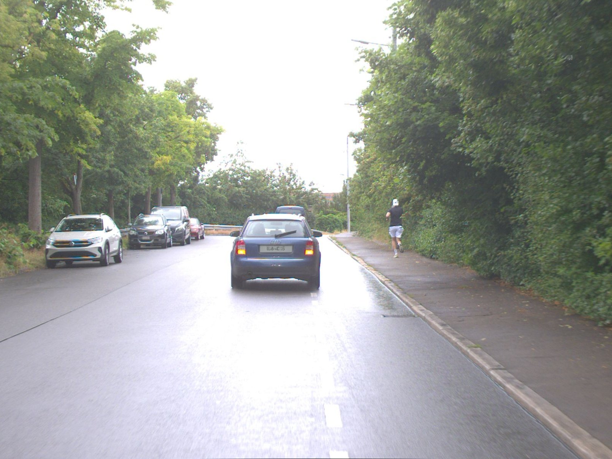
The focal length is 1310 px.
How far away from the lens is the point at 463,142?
77.4 ft

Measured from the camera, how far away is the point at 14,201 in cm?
5374

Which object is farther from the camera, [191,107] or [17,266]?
[191,107]

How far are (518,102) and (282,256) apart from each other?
18.2 ft

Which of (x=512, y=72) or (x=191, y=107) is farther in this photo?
(x=191, y=107)

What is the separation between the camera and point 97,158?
5088cm

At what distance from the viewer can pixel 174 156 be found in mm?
70578

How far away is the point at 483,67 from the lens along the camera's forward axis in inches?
688

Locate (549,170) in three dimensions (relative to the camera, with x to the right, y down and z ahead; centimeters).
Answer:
(337, -82, 1808)

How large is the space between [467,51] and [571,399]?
31.1ft

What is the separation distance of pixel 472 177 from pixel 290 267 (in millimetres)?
3763

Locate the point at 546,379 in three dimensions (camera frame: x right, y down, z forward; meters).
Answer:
(2.11, 1.31, 11.54)

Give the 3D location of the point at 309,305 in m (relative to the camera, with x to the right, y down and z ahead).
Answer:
(0.06, 1.22, 21.06)

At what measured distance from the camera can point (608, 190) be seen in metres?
16.0

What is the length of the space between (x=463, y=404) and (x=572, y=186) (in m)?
7.19

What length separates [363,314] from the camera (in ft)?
63.7

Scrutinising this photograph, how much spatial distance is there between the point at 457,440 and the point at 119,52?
33.2 metres

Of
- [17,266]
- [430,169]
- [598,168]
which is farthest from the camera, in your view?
[17,266]

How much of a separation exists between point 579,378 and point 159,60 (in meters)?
31.0

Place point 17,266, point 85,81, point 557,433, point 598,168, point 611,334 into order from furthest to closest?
1. point 85,81
2. point 17,266
3. point 598,168
4. point 611,334
5. point 557,433

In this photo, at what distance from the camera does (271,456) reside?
8.29 m

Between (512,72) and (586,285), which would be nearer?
(586,285)

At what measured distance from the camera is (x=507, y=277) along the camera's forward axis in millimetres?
26271
